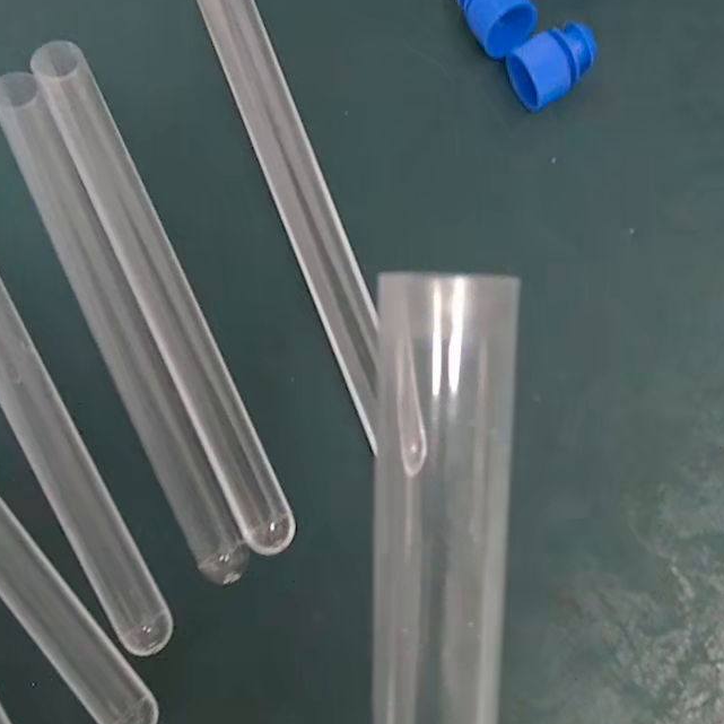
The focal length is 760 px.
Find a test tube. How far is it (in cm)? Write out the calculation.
Pixel: (180, 330)
Opposite edges: (48, 43), (280, 550)
Apparent span = √((280 - 48)² + (550 - 43)²) = 558 px
Physical span ≈ 15.8 cm
Distance = focal length × physical span / apparent span = 760 × 15.8 / 558 = 21.5 cm
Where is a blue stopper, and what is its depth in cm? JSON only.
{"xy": [495, 5], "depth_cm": 19.5}
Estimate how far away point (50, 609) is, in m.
0.21
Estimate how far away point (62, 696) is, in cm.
20.4
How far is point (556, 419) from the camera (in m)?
0.19
